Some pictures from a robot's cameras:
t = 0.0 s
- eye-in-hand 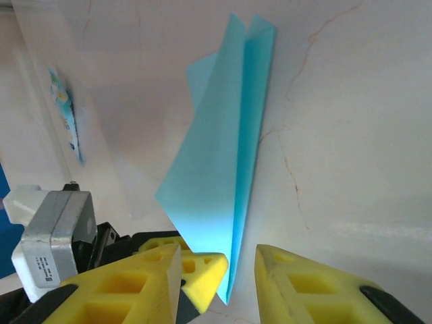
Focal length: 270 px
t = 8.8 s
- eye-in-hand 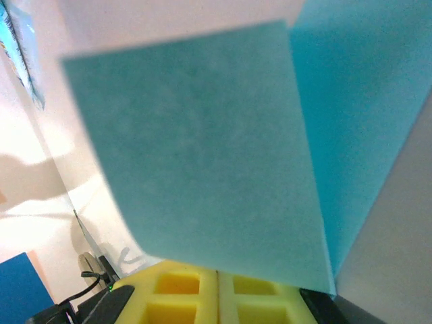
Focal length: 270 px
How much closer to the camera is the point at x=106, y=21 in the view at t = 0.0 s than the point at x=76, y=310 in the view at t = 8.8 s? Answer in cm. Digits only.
15.9

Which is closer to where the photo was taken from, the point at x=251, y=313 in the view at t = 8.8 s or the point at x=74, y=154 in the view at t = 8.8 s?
point at x=251, y=313 in the view at t = 8.8 s

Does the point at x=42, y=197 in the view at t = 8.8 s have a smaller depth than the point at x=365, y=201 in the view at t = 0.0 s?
Nope.

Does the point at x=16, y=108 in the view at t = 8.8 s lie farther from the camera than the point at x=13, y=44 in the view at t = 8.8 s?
Yep.

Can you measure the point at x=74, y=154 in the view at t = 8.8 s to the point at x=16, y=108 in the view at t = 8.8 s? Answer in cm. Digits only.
35.2

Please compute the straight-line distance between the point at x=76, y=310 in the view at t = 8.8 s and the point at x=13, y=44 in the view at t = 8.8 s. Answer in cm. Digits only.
40.0

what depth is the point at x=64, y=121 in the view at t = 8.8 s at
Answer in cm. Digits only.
27.4

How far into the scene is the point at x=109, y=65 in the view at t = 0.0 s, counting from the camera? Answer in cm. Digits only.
29.8

